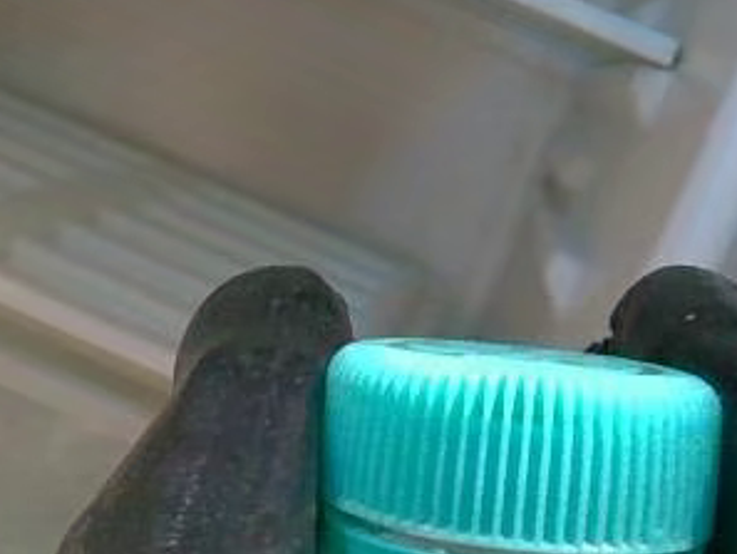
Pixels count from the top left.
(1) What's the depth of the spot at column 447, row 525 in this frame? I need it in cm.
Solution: 6.6 cm
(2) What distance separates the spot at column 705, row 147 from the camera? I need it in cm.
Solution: 23.4 cm
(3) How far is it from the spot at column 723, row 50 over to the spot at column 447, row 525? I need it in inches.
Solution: 8.7 in
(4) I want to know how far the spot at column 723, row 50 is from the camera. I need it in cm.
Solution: 25.5 cm
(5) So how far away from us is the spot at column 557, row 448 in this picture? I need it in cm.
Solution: 6.5 cm
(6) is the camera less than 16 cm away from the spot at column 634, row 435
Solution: Yes
